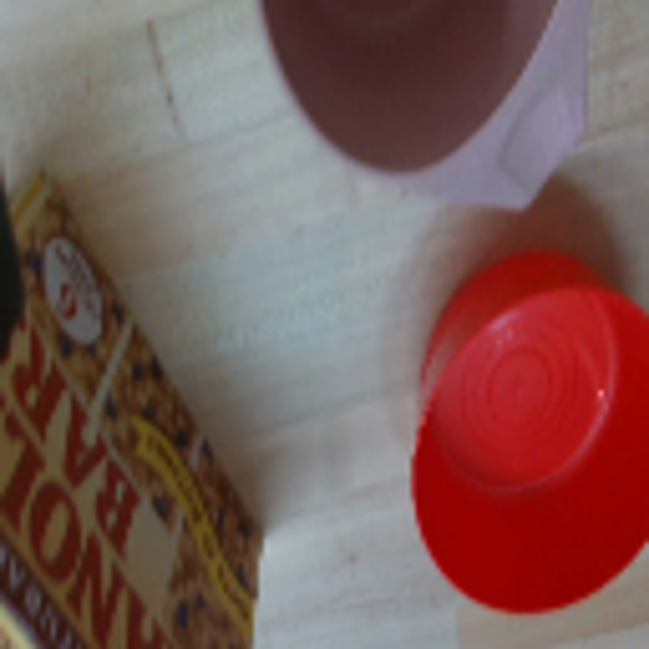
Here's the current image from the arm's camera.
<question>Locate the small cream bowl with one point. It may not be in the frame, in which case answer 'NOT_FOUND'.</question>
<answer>NOT_FOUND</answer>
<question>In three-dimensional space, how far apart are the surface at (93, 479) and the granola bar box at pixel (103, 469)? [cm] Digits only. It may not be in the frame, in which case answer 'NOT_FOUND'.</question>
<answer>0.7</answer>
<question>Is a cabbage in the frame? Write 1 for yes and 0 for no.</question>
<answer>0</answer>
